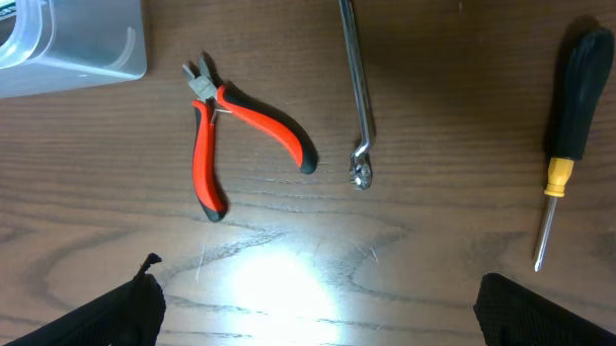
need to line up on the pliers, how much each way
Give it in millimetres. Use signs: + is right and down. -> (-41, -24)
In the camera on the hand, the black-and-yellow screwdriver is how much up or down from the gripper center line? Give it in millimetres. Use signs: + is down. -> -59
How far should you strafe to line up with the black-and-yellow screwdriver? Give it in millimetres. Positive means right. -> +156
How far forward of the tool tip is the black-and-yellow screwdriver, along the tool axis? Give it in millimetres. -> 128
